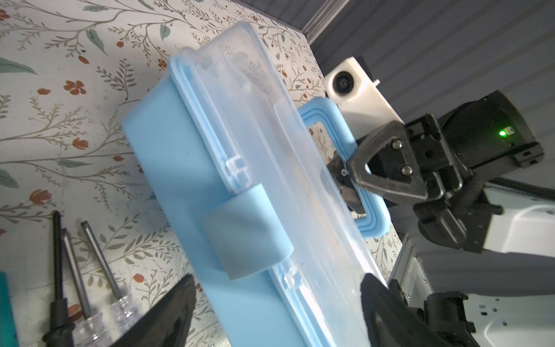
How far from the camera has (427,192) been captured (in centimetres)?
15.7

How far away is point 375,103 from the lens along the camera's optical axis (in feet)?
0.624

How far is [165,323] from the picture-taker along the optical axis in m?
0.070

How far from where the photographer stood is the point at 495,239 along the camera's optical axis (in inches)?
7.58

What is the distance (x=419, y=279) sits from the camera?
590 millimetres

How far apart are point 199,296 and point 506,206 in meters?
0.316

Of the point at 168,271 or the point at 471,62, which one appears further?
the point at 471,62

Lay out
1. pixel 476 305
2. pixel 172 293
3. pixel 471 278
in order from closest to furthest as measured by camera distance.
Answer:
pixel 172 293 → pixel 476 305 → pixel 471 278

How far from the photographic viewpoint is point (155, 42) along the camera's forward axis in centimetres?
28.1

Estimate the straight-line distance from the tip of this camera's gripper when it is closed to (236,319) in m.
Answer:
0.048

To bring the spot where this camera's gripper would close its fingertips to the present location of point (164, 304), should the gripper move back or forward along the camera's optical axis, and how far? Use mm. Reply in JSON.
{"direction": "back", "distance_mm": 21}

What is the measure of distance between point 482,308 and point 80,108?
58.1 cm

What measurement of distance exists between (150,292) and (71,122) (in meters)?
0.173

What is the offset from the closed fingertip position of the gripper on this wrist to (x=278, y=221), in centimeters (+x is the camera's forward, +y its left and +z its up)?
(0.1, -0.1, 2.9)

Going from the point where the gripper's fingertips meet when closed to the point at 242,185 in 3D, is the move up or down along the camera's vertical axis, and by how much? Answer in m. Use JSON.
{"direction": "up", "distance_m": 0.045}

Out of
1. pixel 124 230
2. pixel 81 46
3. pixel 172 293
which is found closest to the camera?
pixel 172 293

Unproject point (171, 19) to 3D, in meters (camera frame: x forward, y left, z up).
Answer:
(0.313, 0.171, 0.233)

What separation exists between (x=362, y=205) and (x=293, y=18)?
68.8 cm

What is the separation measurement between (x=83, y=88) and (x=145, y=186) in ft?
0.381

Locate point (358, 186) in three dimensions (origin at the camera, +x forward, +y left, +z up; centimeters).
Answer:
(14.6, -6.0, -0.9)

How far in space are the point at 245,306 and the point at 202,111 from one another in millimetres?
105

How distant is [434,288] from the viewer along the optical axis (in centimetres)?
62.2

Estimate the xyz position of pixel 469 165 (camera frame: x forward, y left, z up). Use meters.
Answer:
(0.187, -0.185, 0.008)

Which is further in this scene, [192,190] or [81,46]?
[81,46]

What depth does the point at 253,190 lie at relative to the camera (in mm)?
93

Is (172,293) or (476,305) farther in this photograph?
(476,305)

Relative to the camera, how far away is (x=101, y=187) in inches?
7.46
